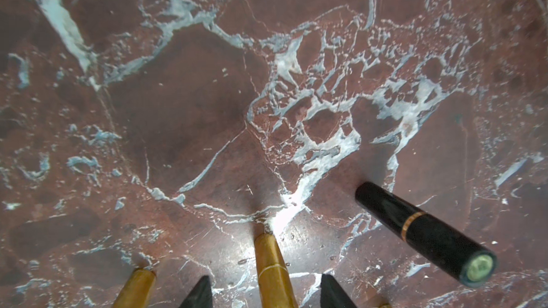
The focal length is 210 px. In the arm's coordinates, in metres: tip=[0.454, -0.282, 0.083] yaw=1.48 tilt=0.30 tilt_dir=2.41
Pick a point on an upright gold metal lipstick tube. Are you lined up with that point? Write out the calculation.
Upright gold metal lipstick tube: at (278, 302)
Going straight down, the gripper lands at: (251, 219)
Error right in the image ~ 0.008 m
Error up in the image ~ -0.016 m
Image right, in the arm's axes = (cos(yaw), sin(yaw)) = (cos(1.48), sin(1.48)) = (0.091, 0.996)
Image up, in the arm's axes = (-sin(yaw), cos(yaw)) = (-0.996, 0.091)
Move = error right * image right + error up * image up = 0.008 * (0.091, 0.996) + (-0.016) * (-0.996, 0.091) = (0.017, 0.007) m
New position = tip + move = (0.454, -0.282) + (0.017, 0.007) = (0.471, -0.275) m
Length of the move = sqrt(0.017**2 + 0.007**2) = 0.018 m
Lined up (within 0.02 m)? 0.018 < 0.02, so yes
